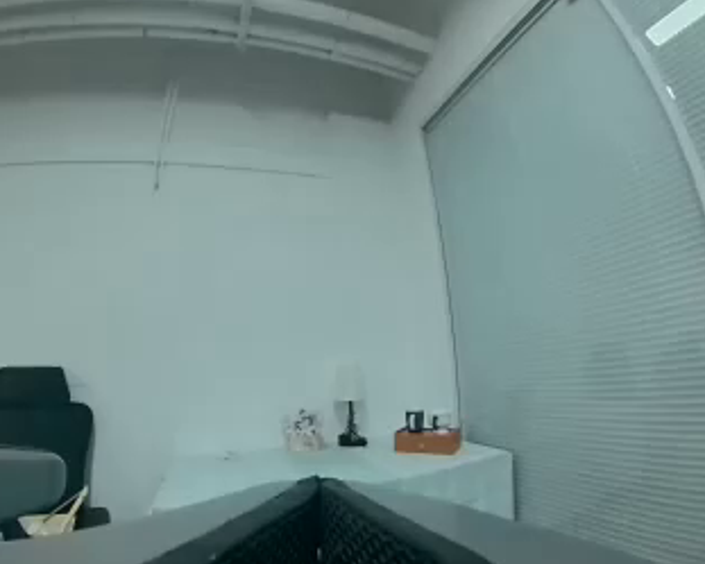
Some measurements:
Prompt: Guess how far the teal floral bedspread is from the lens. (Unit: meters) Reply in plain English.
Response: I can't find the teal floral bedspread in this picture.

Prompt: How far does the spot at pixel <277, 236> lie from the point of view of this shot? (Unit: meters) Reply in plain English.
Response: That's 1.65 m.

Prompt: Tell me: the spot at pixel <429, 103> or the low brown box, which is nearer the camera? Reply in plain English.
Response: The closer one is the low brown box.

